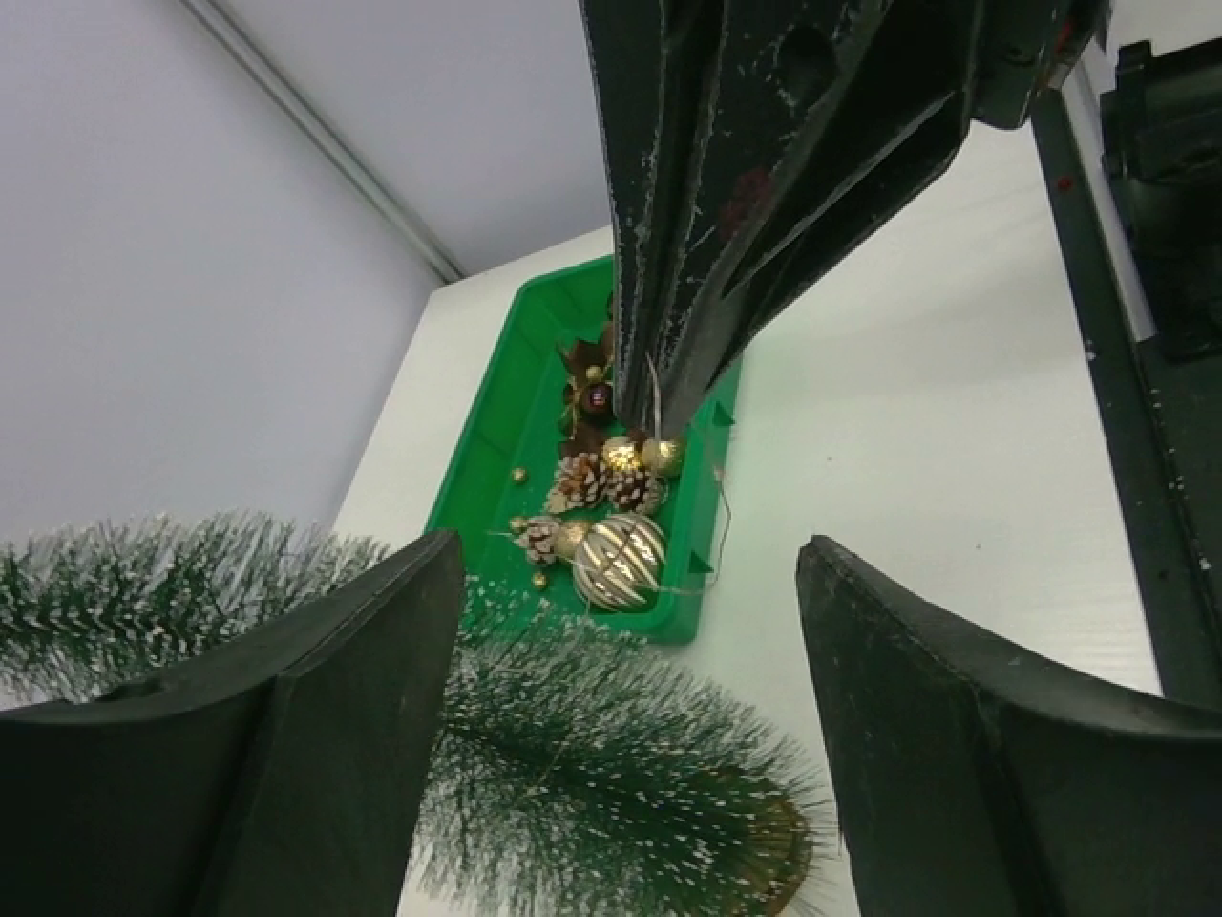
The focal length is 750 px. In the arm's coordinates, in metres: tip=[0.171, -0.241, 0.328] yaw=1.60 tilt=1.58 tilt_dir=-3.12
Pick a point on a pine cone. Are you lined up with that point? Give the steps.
Pine cone: at (579, 486)
Going straight down, the gripper lands at: (978, 870)
Offset right in the picture ≈ -0.208 m
Offset up in the picture ≈ 0.283 m
Picture right, in the arm's axes = (cos(yaw), sin(yaw)) = (cos(1.60), sin(1.60)) = (-0.029, 1.000)
Picture up, in the arm's axes = (-sin(yaw), cos(yaw)) = (-1.000, -0.029)
Move = offset right × picture right + offset up × picture up = -0.208 × (-0.029, 1.000) + 0.283 × (-1.000, -0.029) = (-0.277, -0.216) m
Target = tip + move = (0.171, -0.241) + (-0.277, -0.216) = (-0.106, -0.457) m
Length of the move = √((-0.277)² + (-0.216)²) = 0.351 m
Lined up (within 0.02 m)? 0.351 ≥ 0.02, so no
